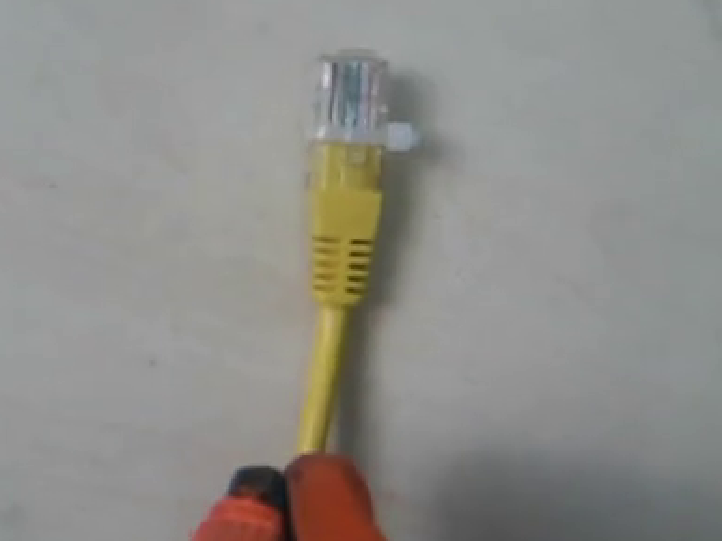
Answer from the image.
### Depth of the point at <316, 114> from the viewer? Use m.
Somewhere near 0.152 m.

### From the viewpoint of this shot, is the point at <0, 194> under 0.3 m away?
yes

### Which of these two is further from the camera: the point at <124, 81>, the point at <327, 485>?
The point at <124, 81> is deeper.

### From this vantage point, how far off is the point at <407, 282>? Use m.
Roughly 0.161 m.

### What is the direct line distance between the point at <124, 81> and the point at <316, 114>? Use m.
My estimate is 0.034 m.

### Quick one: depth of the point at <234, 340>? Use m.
Roughly 0.157 m.

